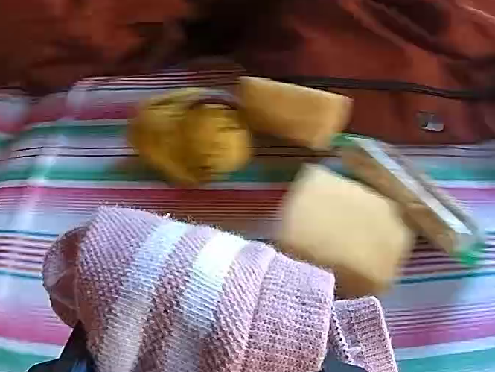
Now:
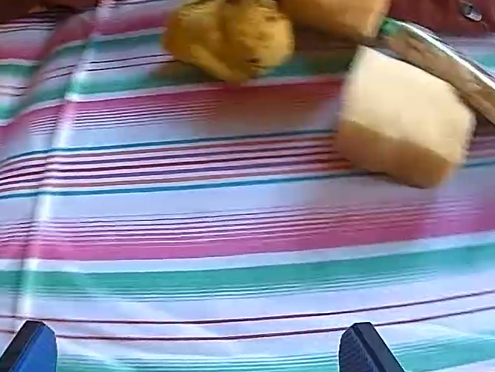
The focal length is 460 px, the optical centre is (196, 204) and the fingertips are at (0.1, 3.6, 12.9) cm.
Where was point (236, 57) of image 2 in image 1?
[190, 162]
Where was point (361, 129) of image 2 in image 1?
[294, 248]
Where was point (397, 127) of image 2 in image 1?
[328, 249]
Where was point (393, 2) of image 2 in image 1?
[351, 115]
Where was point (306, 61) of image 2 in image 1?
[261, 167]
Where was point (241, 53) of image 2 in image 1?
[194, 159]
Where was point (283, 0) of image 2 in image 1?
[243, 109]
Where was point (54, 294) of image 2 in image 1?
[0, 370]
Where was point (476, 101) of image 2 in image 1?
[418, 219]
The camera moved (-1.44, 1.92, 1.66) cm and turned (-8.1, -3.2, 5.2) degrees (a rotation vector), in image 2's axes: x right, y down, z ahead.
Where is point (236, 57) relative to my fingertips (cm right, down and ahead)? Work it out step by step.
Same point in image 1: (190, 162)
Lens distortion: too large to triangulate
Depth by eye ~ 24.7 cm
Right of the camera ~ 2.2 cm
Down from the camera ~ -8.2 cm
From the fingertips = (right, down, depth) - fingertips = (2.2, -8.2, 24.7) - (0.1, 3.6, 12.9) = (2.1, -11.8, 11.8) cm
Between the fingers? no
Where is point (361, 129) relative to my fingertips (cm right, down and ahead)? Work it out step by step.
Same point in image 1: (294, 248)
Lens distortion: too large to triangulate
Depth by eye ~ 19.2 cm
Right of the camera ~ 7.3 cm
Down from the camera ~ -3.3 cm
From the fingertips = (right, down, depth) - fingertips = (7.3, -3.3, 19.2) - (0.1, 3.6, 12.9) = (7.2, -6.9, 6.3) cm
Between the fingers? no
